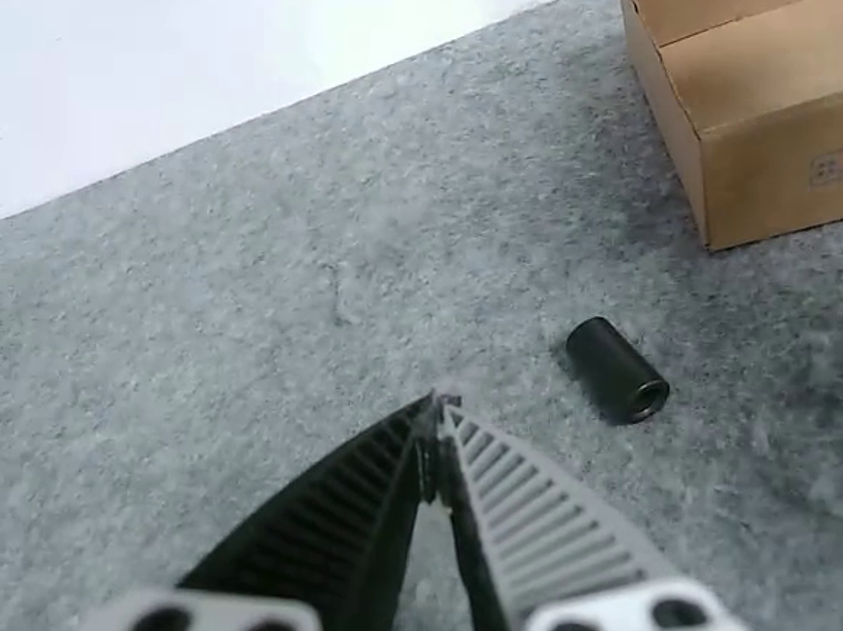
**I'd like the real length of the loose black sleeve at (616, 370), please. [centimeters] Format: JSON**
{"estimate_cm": 3.7}

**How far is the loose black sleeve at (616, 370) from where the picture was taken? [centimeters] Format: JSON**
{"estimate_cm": 20.4}

